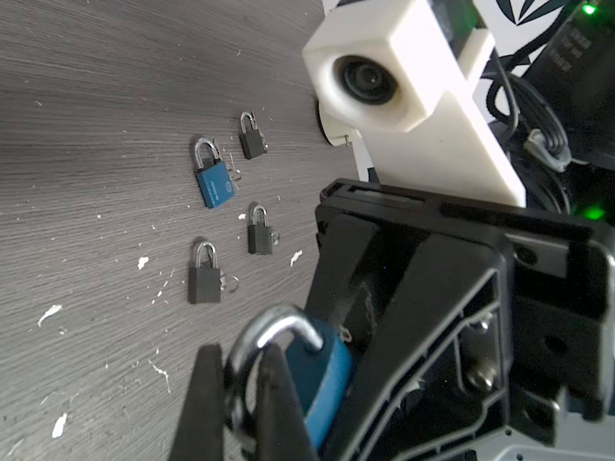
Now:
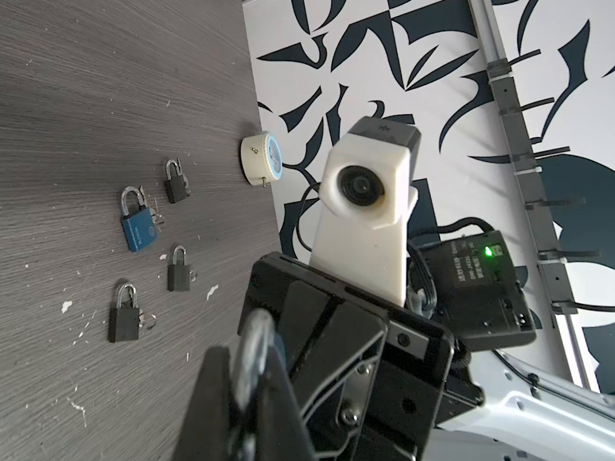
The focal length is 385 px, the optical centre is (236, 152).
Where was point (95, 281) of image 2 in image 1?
[172, 237]
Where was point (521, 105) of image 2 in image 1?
out of view
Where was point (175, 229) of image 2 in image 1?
[254, 187]
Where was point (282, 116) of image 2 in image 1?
hidden
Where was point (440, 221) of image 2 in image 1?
hidden
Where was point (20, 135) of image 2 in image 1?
[84, 77]
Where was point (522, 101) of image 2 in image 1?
out of view
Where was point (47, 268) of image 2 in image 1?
[120, 221]
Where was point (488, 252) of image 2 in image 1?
moved
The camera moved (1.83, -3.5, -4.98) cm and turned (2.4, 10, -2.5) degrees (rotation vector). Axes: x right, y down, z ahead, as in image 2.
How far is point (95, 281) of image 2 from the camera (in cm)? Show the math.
Same point in image 1: (172, 237)
Lens distortion: small, but non-square pixels can throw off triangulation
Depth ≈ 36.0 cm
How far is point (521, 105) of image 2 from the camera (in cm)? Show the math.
Same point in image 1: out of view, so can't triangulate
Depth ≈ 66.0 cm
